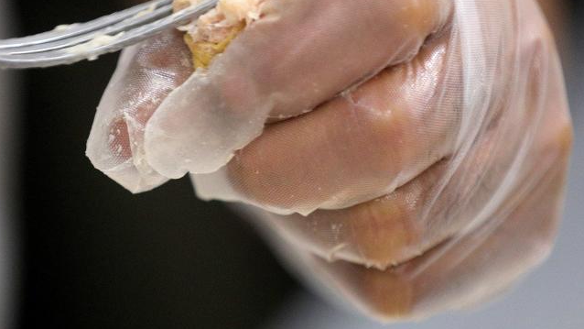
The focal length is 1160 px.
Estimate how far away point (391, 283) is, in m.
0.297
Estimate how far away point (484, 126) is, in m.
0.290
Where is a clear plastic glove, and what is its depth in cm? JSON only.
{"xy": [369, 116], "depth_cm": 26.7}
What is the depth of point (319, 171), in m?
0.267
